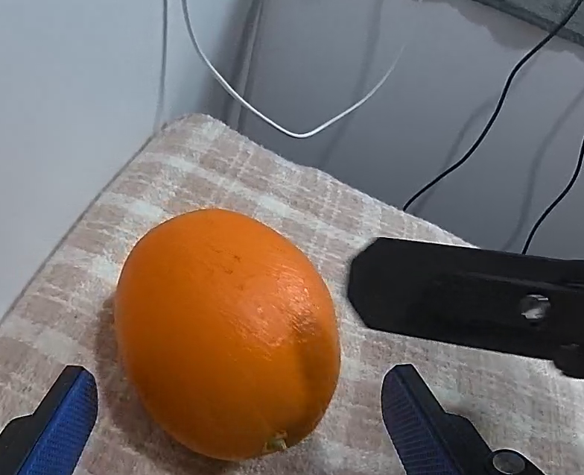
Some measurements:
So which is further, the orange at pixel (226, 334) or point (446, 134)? point (446, 134)
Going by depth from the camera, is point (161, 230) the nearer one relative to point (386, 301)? no
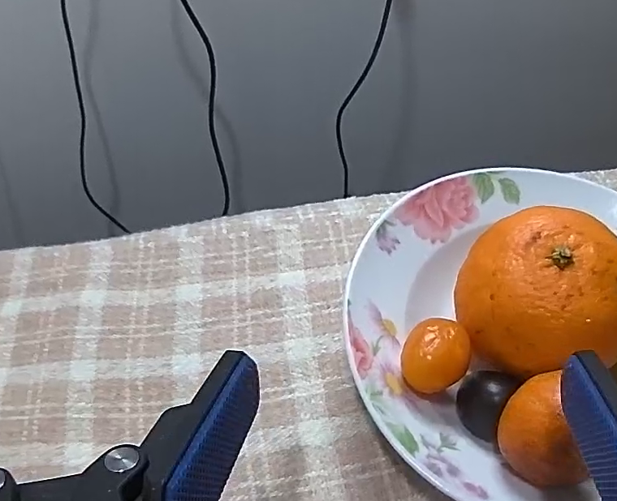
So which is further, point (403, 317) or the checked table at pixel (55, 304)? checked table at pixel (55, 304)
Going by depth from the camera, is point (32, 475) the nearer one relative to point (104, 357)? yes
